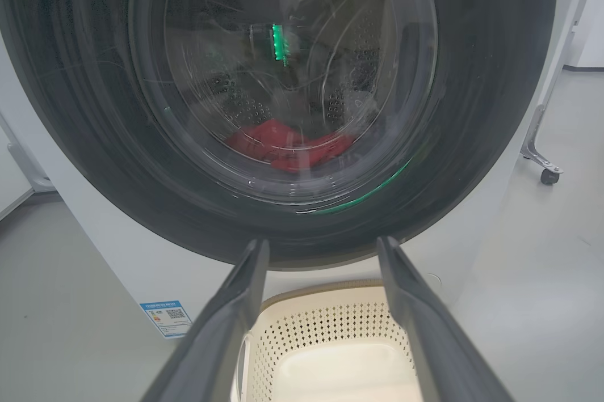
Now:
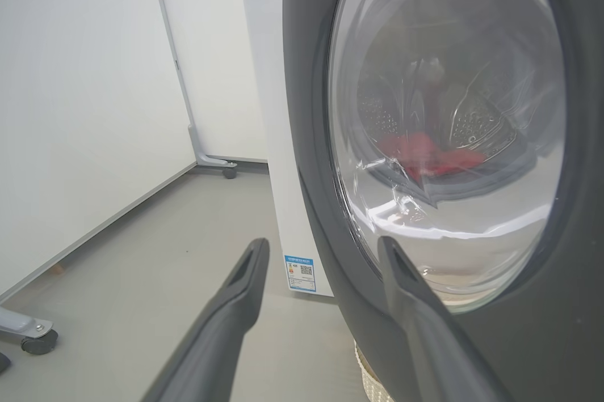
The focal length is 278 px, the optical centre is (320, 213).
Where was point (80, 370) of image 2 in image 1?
out of view
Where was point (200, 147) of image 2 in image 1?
[33, 168]
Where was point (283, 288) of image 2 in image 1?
[156, 340]
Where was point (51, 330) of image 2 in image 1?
out of view
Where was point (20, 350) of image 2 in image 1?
out of view
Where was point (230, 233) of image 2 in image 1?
[82, 280]
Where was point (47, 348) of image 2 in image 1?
out of view
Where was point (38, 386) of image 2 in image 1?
out of view
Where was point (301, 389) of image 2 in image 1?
out of view
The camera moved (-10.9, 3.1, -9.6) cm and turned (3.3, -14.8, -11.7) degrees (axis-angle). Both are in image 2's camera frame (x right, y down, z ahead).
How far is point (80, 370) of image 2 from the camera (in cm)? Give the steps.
Same point in image 1: out of view, so can't triangulate
Estimated depth ~ 42.6 cm
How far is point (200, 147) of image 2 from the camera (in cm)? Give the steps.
Same point in image 1: (33, 168)
Lens distortion: too large to triangulate
Estimated depth ~ 102.8 cm
